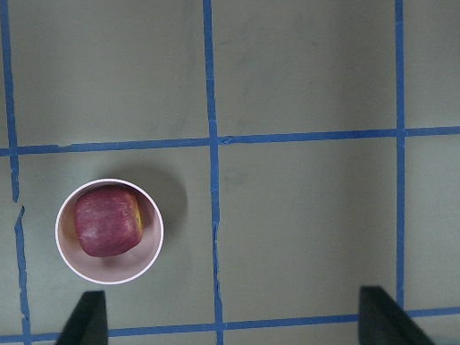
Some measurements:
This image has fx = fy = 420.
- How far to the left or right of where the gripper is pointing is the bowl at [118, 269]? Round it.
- Left: 4 in.
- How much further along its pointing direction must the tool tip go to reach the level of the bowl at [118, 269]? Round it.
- About 12 in.
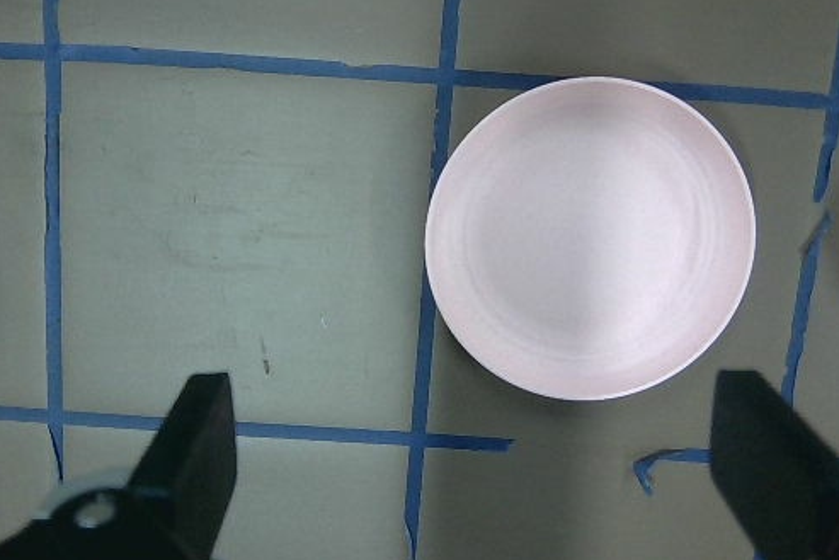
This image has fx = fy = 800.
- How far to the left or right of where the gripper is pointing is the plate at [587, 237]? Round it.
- Right: 4 in.
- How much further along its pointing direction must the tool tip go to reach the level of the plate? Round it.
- About 13 in.
